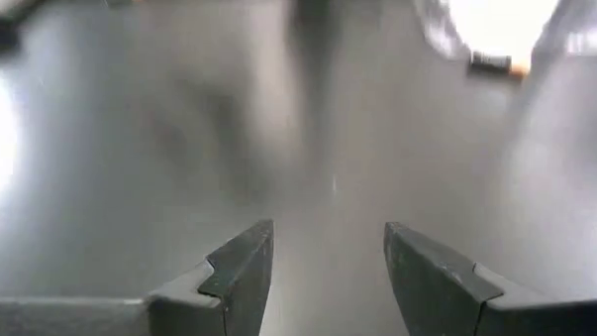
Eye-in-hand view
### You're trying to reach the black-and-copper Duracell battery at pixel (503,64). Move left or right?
Right.

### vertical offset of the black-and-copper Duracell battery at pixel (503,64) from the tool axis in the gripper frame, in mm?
Up by 58 mm.

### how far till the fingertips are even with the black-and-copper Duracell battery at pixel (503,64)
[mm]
~255 mm.

